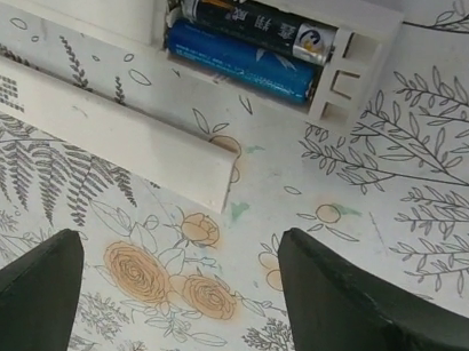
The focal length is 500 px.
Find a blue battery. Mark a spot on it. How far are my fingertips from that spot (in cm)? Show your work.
Where the fingertips would meet: pixel (180, 240), depth ≈ 14.9 cm
Blue battery: pixel (273, 73), depth ≈ 13.1 cm
Forward = object depth - fingertip depth = 13.1 - 14.9 = -1.8 cm
Right of the fingertips ≈ 2.5 cm
Down from the fingertips ≈ -4.6 cm
Distance = √(forward² + right² + down²) = √((-1.8)² + 2.5² + (-4.6)²) = 5.5 cm
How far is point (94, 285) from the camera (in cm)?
27.7
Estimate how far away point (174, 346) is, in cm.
26.8
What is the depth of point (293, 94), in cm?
13.1
